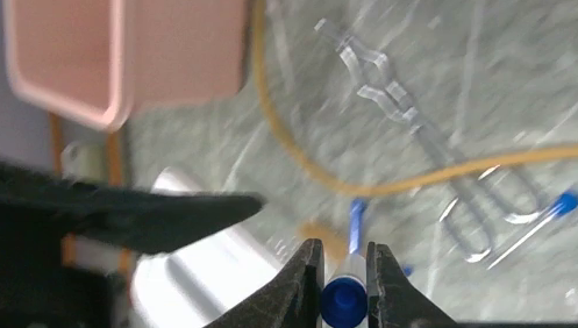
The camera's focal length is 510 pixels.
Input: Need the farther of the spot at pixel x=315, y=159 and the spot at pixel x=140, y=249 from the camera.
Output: Probably the spot at pixel x=315, y=159.
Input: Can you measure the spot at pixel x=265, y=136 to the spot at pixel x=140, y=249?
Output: 26.6 cm
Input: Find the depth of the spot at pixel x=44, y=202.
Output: Looks like 22.8 cm.
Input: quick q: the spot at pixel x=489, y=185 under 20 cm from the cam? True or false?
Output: false
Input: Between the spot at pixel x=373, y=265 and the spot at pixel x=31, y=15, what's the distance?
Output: 54.4 cm
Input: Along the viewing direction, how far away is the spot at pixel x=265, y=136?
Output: The spot at pixel x=265, y=136 sits about 52.3 cm away.
